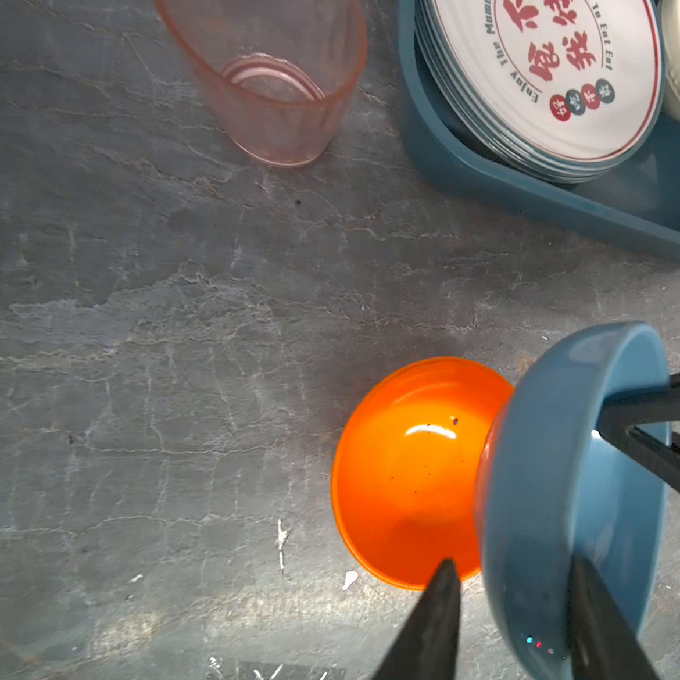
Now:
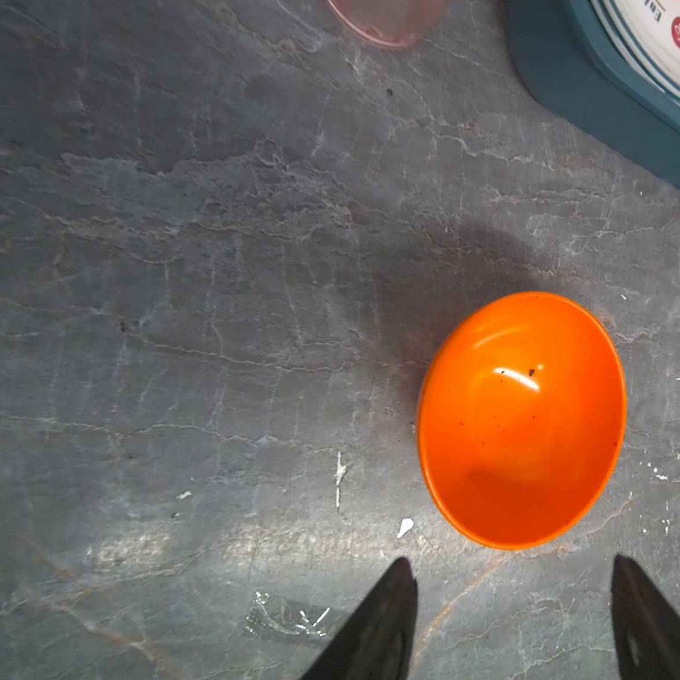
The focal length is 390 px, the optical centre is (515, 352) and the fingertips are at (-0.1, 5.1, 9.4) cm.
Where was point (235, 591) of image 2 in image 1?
[190, 660]
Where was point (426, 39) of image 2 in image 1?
[327, 152]
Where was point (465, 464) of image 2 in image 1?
[392, 516]
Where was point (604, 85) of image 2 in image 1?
[475, 176]
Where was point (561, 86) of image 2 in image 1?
[447, 176]
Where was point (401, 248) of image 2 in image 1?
[321, 331]
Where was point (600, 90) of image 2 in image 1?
[474, 179]
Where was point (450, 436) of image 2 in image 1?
[373, 494]
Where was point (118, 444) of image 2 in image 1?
[73, 541]
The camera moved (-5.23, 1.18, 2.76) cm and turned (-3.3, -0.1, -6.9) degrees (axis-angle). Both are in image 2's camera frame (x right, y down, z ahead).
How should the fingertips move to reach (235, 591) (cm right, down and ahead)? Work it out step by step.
Same point in image 1: (190, 660)
Lens distortion: small
Without the rotation = (190, 660) rotated by (3.3, 0.1, 6.9) degrees = (172, 586)
Shift in x = 172 - 235 = -63 px
Pixels from centre = 172 - 515 = -343 px
Depth = (focal length * move right - pixels from centre * move ahead) / shift = (390 * (-5.23) - (-343) * 2.76) / (-63) = (-2039.7 - (-946.68)) / (-63) = -1093.02 / (-63) = 17.3 cm
Right of the camera ~ -12.4 cm
Down from the camera ~ 9.9 cm
Offset = (right, down, depth) - fingertips = (-12.4, 9.9, 17.3) - (-0.1, 5.1, 9.4) = (-12.3, 4.8, 7.9) cm
If I closed now, would that point be between the fingertips? no
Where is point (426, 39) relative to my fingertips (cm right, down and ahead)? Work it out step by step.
Same point in image 1: (327, 152)
Lens distortion: small
Without the rotation = (327, 152) rotated by (3.3, 0.1, 6.9) degrees = (349, 101)
Shift in x = 349 - 426 = -77 px
Pixels from centre = 349 - 515 = -166 px
Depth = (focal length * move right - pixels from centre * move ahead) / shift = (390 * (-5.23) - (-166) * 2.76) / (-77) = (-2039.7 - (-458.16)) / (-77) = -1581.54 / (-77) = 20.5 cm
Right of the camera ~ -4.7 cm
Down from the camera ~ -15.4 cm
Offset = (right, down, depth) - fingertips = (-4.7, -15.4, 20.5) - (-0.1, 5.1, 9.4) = (-4.6, -20.5, 11.1) cm
If I closed now, would that point be between the fingertips? no
